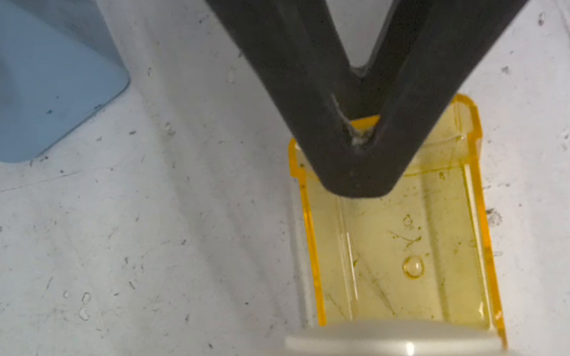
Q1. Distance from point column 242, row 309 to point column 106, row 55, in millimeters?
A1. 86mm

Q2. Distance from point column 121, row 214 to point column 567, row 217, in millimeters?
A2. 141mm

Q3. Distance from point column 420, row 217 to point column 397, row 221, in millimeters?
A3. 7mm

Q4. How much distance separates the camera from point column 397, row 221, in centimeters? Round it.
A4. 14cm

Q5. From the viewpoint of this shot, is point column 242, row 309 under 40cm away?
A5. yes

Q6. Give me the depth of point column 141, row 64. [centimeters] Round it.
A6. 18cm

